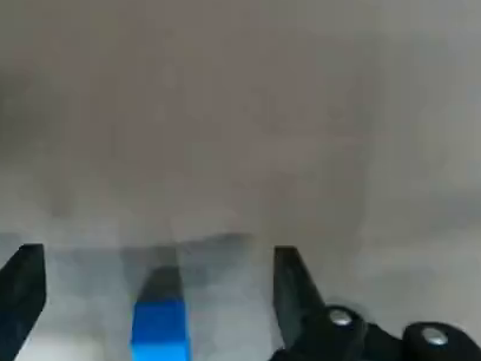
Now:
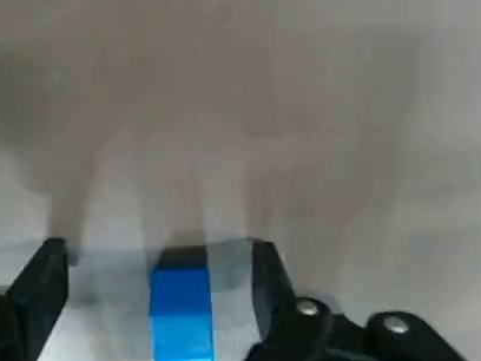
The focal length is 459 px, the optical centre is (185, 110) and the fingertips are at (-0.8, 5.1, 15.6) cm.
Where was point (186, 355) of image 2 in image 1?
out of view
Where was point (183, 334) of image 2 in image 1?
out of view
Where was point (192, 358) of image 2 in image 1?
out of view
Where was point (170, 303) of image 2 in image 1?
[149, 333]
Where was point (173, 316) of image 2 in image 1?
[153, 345]
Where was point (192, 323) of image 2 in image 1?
[170, 352]
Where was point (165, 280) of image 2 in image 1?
[145, 311]
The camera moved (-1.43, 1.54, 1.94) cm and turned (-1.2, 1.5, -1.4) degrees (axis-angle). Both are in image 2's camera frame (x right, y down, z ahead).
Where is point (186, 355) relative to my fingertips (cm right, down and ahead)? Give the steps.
Match in image 1: out of view, so can't triangulate
Depth by eye ≈ 14.0 cm
Right of the camera = (x - centre x) × depth / focal length = (186 - 185) × 14.0 / 459 = 0.0 cm
Down from the camera = (y - centre y) × depth / focal length = (355 - 110) × 14.0 / 459 = 7.5 cm
From the fingertips = (right, down, depth) - fingertips = (0.0, 7.5, 14.0) - (-0.8, 5.1, 15.6) = (0.8, 2.4, -1.6) cm
If I closed now, would that point be between the fingertips? no
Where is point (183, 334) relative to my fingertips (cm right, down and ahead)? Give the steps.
Match in image 1: out of view, so can't triangulate
Depth by eye ≈ 13.8 cm
Right of the camera = (x - centre x) × depth / focal length = (183 - 185) × 13.8 / 459 = -0.1 cm
Down from the camera = (y - centre y) × depth / focal length = (334 - 110) × 13.8 / 459 = 6.7 cm
From the fingertips = (right, down, depth) - fingertips = (-0.1, 6.7, 13.8) - (-0.8, 5.1, 15.6) = (0.7, 1.6, -1.8) cm
If I closed now, would that point be between the fingertips? maybe
